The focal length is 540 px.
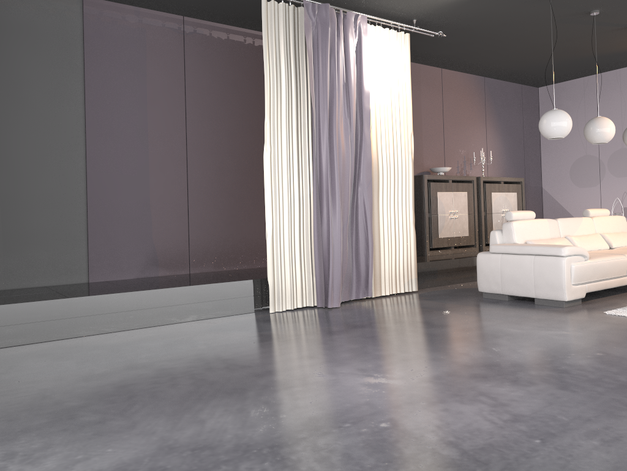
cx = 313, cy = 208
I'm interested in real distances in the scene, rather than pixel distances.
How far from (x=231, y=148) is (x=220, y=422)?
406 cm

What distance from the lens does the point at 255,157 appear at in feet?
20.2

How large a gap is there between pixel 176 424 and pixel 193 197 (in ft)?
12.0

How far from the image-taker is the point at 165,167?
554cm

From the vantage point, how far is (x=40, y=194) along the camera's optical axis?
488 cm

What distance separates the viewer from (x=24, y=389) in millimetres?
2805

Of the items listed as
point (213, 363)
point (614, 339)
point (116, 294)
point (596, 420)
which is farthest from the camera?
point (116, 294)

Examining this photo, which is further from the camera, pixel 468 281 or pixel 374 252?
pixel 468 281

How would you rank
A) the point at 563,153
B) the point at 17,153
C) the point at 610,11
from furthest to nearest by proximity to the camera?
the point at 563,153 → the point at 610,11 → the point at 17,153

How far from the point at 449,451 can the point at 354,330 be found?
209cm

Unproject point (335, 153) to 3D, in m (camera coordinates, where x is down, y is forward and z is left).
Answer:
(-0.52, 5.11, -0.21)

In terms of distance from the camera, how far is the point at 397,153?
19.2 ft

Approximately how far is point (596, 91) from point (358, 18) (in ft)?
17.1

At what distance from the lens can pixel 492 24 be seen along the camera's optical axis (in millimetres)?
6210

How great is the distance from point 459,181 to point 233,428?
20.3 ft

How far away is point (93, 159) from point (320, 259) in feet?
7.69

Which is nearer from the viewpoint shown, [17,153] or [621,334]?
[621,334]

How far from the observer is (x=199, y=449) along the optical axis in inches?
78.5

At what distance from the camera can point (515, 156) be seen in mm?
9010

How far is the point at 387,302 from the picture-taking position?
209 inches

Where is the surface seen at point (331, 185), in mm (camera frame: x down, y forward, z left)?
(-218, 5126, -171)

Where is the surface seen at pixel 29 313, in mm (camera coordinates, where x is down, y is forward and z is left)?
(751, 3884, 2037)

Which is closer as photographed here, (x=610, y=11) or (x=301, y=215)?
(x=301, y=215)
